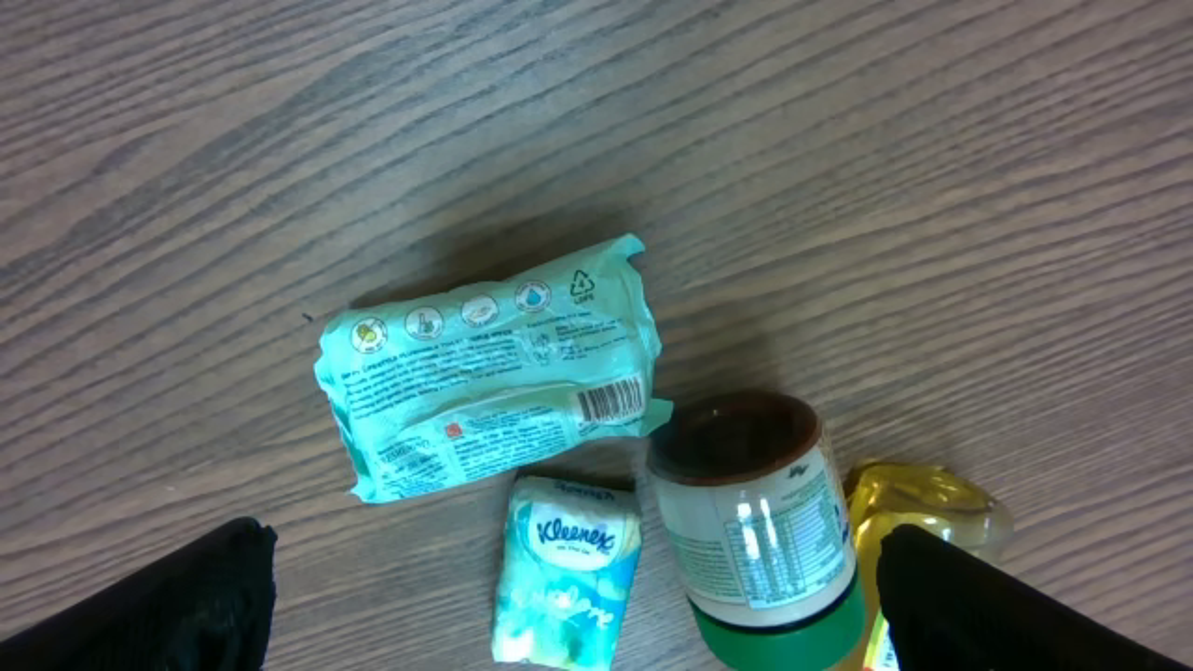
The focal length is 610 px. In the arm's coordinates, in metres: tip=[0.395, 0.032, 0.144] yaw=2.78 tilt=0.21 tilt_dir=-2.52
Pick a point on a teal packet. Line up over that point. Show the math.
Teal packet: pixel (487, 373)
Spot straight below the gripper: (552, 341)
Error right in the image ~ -0.024 m
Error up in the image ~ -0.011 m
Image right, in the arm's axes = (cos(yaw), sin(yaw)) = (cos(2.78), sin(2.78)) = (-0.935, 0.354)
Image up, in the arm's axes = (-sin(yaw), cos(yaw)) = (-0.354, -0.935)
Move = error right * image right + error up * image up = -0.024 * (-0.935, 0.354) + (-0.011) * (-0.354, -0.935) = (0.026, 0.002) m
New position = tip + move = (0.395, 0.032) + (0.026, 0.002) = (0.421, 0.034) m
Length of the move = sqrt(0.026**2 + 0.002**2) = 0.026 m
Already lined up (within 0.02 m)? 0.026 >= 0.02, so no
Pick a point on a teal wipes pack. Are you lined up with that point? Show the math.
Teal wipes pack: pixel (573, 532)
Spot straight below the gripper: (552, 341)
Error right in the image ~ 0.007 m
Error up in the image ~ -0.074 m
Image right, in the arm's axes = (cos(yaw), sin(yaw)) = (cos(2.78), sin(2.78)) = (-0.935, 0.354)
Image up, in the arm's axes = (-sin(yaw), cos(yaw)) = (-0.354, -0.935)
Move = error right * image right + error up * image up = 0.007 * (-0.935, 0.354) + (-0.074) * (-0.354, -0.935) = (0.020, 0.072) m
New position = tip + move = (0.395, 0.032) + (0.020, 0.072) = (0.415, 0.104) m
Length of the move = sqrt(0.020**2 + 0.072**2) = 0.075 m
Lined up (within 0.02 m)? 0.075 >= 0.02, so no
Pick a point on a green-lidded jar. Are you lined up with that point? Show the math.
Green-lidded jar: pixel (742, 472)
Spot straight below the gripper: (552, 341)
Error right in the image ~ 0.059 m
Error up in the image ~ -0.034 m
Image right, in the arm's axes = (cos(yaw), sin(yaw)) = (cos(2.78), sin(2.78)) = (-0.935, 0.354)
Image up, in the arm's axes = (-sin(yaw), cos(yaw)) = (-0.354, -0.935)
Move = error right * image right + error up * image up = 0.059 * (-0.935, 0.354) + (-0.034) * (-0.354, -0.935) = (-0.043, 0.053) m
New position = tip + move = (0.395, 0.032) + (-0.043, 0.053) = (0.352, 0.085) m
Length of the move = sqrt((-0.043)**2 + 0.053**2) = 0.068 m
Lined up (within 0.02 m)? 0.068 >= 0.02, so no
